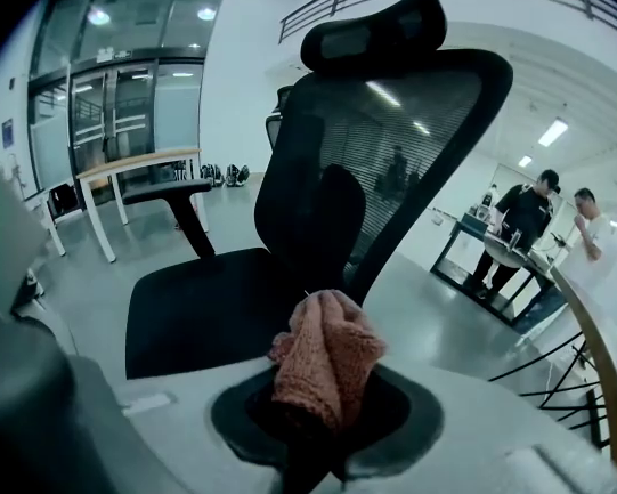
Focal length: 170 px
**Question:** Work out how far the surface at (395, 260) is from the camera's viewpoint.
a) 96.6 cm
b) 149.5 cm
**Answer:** b

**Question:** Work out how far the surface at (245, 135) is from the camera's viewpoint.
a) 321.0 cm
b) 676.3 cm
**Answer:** a

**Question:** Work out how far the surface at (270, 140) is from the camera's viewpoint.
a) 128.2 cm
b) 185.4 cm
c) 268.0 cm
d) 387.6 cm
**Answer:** a

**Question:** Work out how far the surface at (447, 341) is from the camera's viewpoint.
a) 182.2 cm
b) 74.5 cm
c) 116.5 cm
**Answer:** b

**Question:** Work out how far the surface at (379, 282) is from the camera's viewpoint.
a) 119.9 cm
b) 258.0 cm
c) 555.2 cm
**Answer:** a

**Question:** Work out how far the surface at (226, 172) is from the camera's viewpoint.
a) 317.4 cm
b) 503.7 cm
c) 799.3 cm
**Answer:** a

